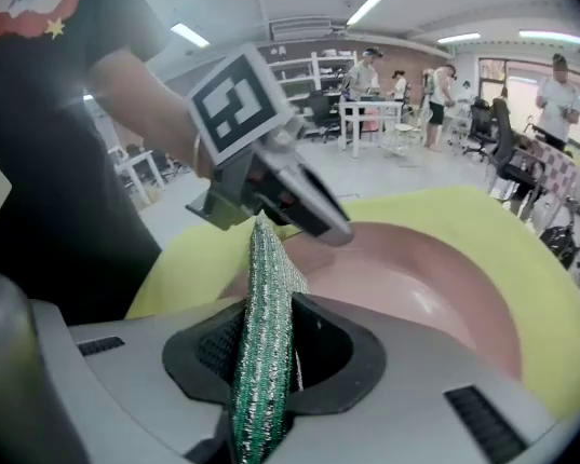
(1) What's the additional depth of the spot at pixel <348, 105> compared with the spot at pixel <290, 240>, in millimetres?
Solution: about 1744 millimeters
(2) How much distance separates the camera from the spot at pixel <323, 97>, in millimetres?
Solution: about 3018 millimeters
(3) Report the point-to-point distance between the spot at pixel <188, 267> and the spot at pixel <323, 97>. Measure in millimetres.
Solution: about 4313 millimeters
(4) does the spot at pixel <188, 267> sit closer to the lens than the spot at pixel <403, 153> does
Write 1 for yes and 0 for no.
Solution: 1
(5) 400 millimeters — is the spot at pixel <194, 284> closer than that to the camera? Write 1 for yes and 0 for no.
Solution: 1
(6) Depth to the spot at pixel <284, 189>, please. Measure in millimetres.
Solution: about 135 millimeters
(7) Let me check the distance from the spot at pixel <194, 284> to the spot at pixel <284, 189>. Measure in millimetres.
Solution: about 164 millimeters
